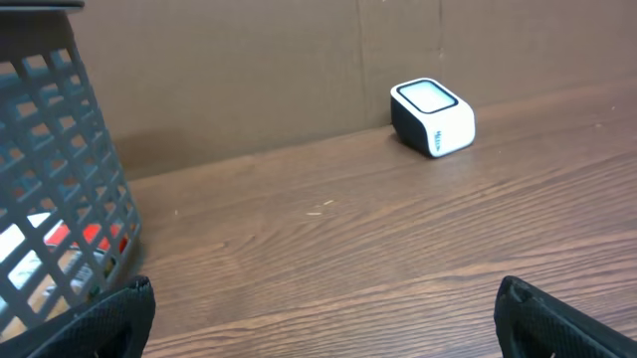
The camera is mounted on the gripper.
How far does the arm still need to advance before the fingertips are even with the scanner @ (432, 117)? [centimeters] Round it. 40
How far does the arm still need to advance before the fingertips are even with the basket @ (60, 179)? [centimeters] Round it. 16
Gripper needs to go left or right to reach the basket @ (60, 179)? left
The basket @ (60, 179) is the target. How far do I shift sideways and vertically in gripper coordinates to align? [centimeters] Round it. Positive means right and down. [-21, +4]
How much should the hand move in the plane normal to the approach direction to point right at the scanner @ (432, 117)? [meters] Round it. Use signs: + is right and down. [+0.17, +0.05]
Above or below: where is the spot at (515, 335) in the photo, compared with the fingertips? below
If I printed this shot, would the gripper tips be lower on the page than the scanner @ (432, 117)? yes
